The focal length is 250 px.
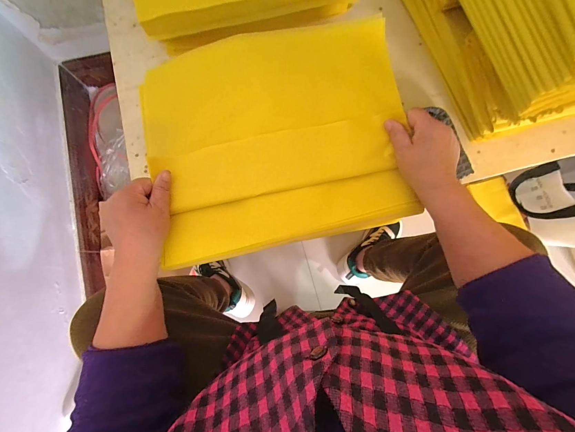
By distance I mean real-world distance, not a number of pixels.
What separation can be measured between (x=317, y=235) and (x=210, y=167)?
0.170 m

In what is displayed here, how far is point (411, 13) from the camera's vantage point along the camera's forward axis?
0.491 meters

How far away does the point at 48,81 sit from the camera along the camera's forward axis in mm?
757

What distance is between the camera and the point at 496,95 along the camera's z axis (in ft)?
1.188

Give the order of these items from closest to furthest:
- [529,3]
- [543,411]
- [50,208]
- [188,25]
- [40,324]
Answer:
[543,411]
[529,3]
[188,25]
[40,324]
[50,208]

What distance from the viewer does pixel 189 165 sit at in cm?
34.0

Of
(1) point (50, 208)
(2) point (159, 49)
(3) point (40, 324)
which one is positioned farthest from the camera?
(1) point (50, 208)

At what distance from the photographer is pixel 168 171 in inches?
13.28

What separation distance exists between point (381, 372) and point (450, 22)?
521 millimetres

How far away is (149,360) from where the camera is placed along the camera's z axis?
28.0cm

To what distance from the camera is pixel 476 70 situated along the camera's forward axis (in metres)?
0.383

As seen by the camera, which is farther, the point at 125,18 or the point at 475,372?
the point at 125,18

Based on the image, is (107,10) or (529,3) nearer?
(529,3)

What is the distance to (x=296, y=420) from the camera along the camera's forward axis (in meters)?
0.166

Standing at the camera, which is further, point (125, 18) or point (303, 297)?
point (303, 297)

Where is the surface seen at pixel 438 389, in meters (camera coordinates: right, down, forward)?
(0.103, 0.118, 0.172)

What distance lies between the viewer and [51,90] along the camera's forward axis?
0.767m

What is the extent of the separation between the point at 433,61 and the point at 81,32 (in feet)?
3.230

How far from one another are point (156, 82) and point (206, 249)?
0.253 meters

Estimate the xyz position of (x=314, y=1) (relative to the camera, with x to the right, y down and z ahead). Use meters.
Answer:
(0.047, -0.377, 0.447)

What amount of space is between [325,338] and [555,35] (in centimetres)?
35.5

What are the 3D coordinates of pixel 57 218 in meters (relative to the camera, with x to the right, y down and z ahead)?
(-0.600, 0.007, 0.661)

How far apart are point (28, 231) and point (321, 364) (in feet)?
2.410
